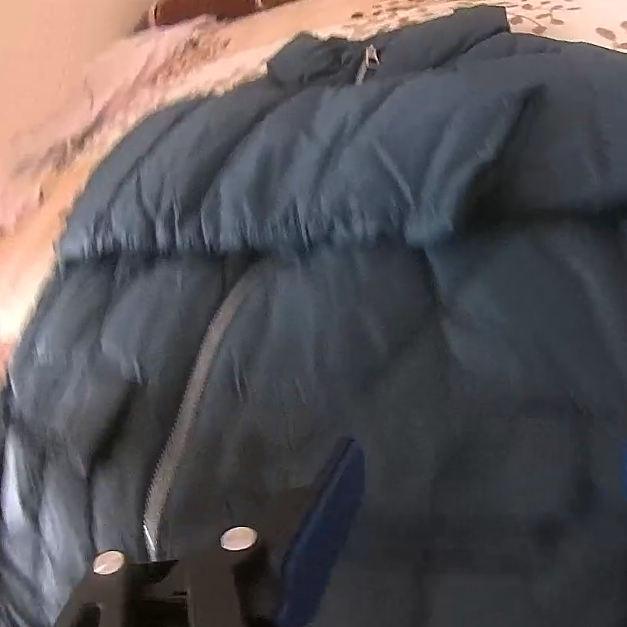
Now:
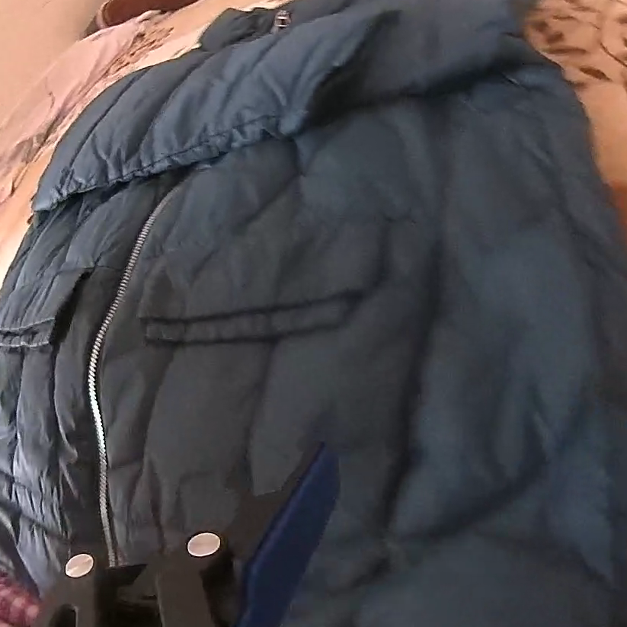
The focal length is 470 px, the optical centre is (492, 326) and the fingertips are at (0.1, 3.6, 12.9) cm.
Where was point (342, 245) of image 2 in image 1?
[526, 453]
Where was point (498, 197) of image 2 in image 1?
out of view
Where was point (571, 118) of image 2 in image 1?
out of view
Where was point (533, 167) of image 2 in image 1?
out of view
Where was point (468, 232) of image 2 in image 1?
out of view
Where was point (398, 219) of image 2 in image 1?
[595, 419]
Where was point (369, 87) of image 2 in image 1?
[525, 198]
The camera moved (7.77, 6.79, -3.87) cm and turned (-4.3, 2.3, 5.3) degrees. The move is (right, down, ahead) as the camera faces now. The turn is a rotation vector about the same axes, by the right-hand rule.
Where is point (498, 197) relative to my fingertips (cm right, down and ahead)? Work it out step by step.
Same point in image 1: out of view, so can't triangulate
Depth ≈ 21.0 cm
Right of the camera = (x - centre x) * depth / focal length = (498 - 492) * 21.0 / 470 = 0.3 cm
Down from the camera = (y - centre y) * depth / focal length = (197 - 326) * 21.0 / 470 = -5.8 cm
From the fingertips = (right, down, depth) - fingertips = (0.3, -5.8, 21.0) - (0.1, 3.6, 12.9) = (0.2, -9.4, 8.1) cm
Between the fingers? no
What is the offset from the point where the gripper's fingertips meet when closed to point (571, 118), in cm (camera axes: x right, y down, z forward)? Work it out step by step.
Same point in image 1: out of view, so can't triangulate
Depth ≈ 24.0 cm
Right of the camera ≈ 4.4 cm
Down from the camera ≈ -11.5 cm
From the fingertips = (right, down, depth) - fingertips = (4.4, -11.5, 24.0) - (0.1, 3.6, 12.9) = (4.3, -15.1, 11.1) cm
Between the fingers? no
